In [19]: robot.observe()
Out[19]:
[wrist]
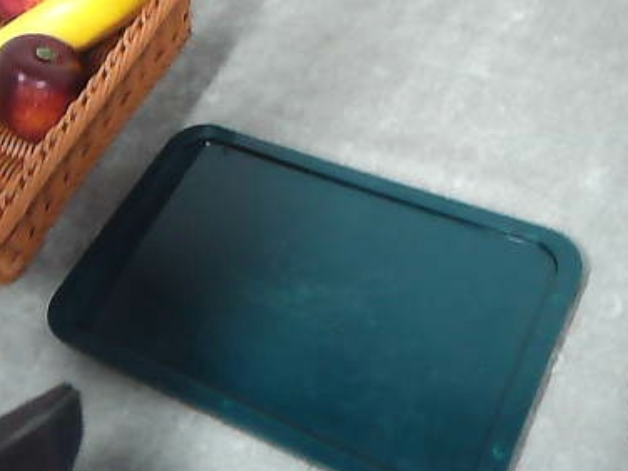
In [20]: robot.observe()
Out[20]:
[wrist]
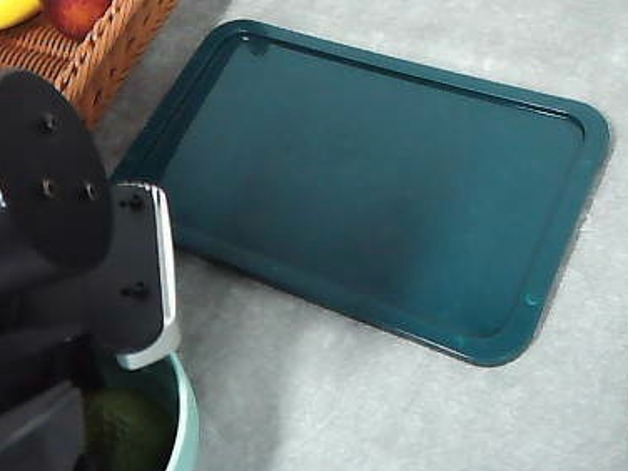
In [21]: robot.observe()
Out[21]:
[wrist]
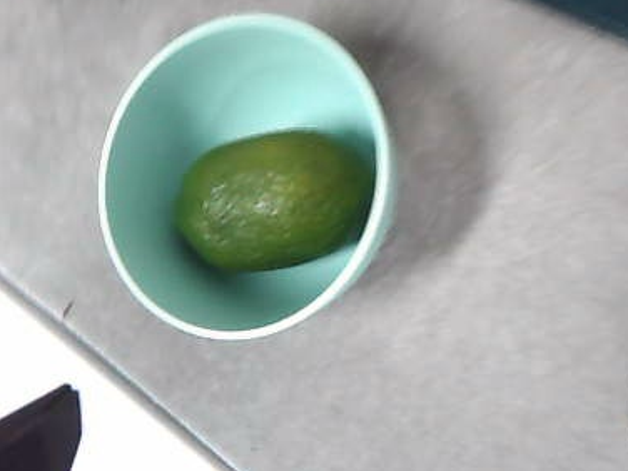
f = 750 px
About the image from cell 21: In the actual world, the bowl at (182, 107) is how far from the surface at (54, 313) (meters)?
0.127 metres
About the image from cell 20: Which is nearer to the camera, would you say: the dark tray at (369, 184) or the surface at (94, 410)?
The surface at (94, 410)
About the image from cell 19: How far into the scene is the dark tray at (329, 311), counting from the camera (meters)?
0.405 metres
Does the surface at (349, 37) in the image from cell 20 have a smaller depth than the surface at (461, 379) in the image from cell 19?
No
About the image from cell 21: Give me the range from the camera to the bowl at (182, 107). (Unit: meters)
0.323 metres
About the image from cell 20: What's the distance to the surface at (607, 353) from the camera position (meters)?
0.356 metres
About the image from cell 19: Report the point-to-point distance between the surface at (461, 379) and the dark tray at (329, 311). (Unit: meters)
0.080 metres
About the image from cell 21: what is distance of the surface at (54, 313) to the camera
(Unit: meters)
0.376 metres
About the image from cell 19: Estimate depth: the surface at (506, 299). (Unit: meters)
0.386 metres
